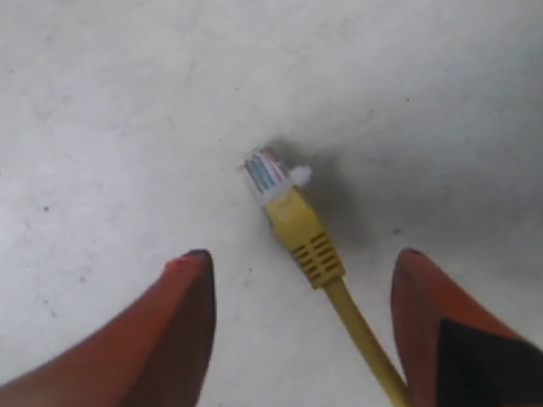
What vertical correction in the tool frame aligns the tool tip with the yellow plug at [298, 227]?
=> Up: 0.014 m.
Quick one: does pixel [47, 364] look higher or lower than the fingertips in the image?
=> Lower.
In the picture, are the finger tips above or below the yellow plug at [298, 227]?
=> Below.
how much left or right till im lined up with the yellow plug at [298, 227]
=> Left: 0.002 m.
